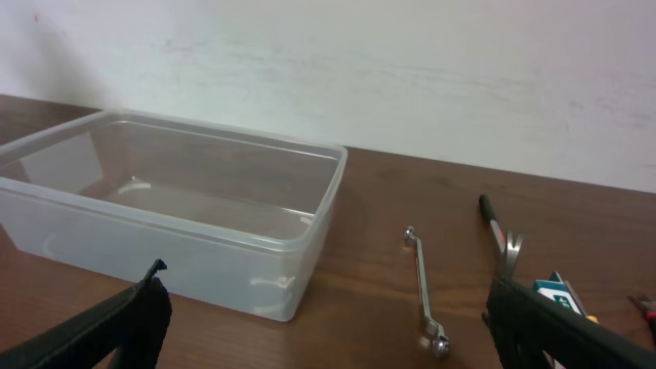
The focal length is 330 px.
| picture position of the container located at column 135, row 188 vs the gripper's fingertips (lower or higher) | Higher. |
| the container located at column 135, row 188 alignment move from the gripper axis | 0.260 m left / 0.122 m down. |
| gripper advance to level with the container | 0.333 m. |
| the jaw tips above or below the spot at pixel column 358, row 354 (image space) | Above. |
